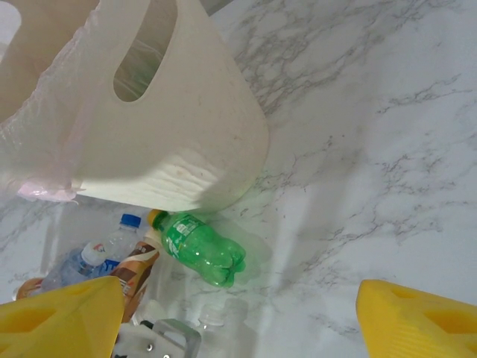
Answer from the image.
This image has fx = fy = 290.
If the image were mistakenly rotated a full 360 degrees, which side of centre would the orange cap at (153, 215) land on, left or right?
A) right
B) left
B
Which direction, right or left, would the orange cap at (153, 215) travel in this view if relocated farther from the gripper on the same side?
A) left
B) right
A
